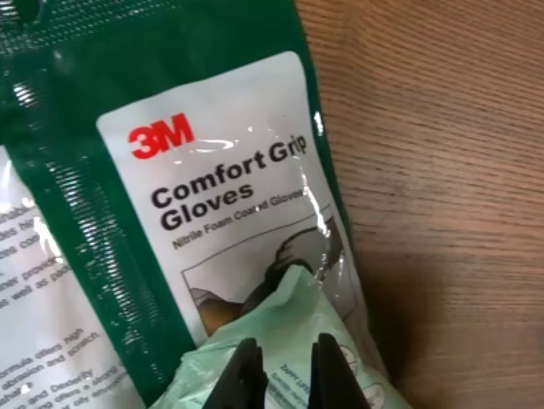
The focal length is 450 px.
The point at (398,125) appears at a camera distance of 159 millimeters.
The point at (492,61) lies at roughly 170 millimeters from the camera.
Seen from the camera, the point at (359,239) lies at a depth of 162 millimeters.
